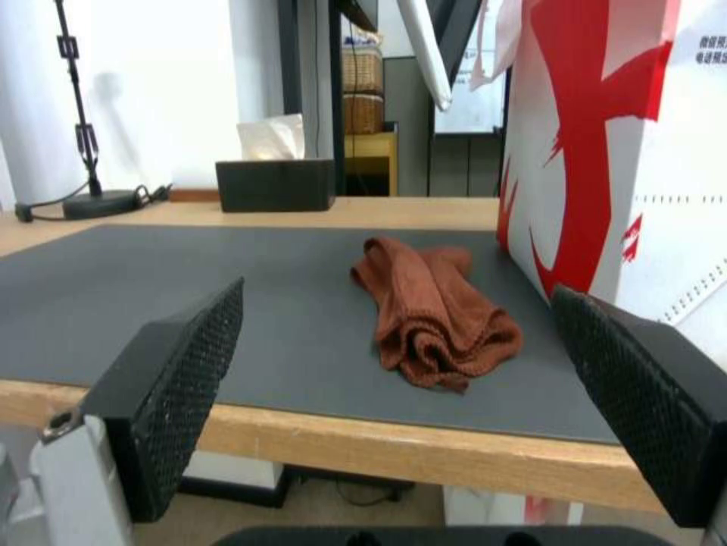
- From the camera's point of view, is point 270,274 more than 86 centimetres away? Answer in JSON.
- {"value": false}
- I'm trying to figure out if point 80,472 or point 256,393 is closer to the camera. Which? Answer in JSON.
- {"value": "point 80,472"}
- I need to know which is nearer the camera, point 251,514 or point 703,459. Answer in JSON.
- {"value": "point 703,459"}
- the depth at point 320,368 in centimeters? No need to be exact. Answer in JSON.
- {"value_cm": 28}
- How far does point 394,243 lie from the point of view of this shot in centimeters? No need to be exact. Answer in JSON.
- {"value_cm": 38}
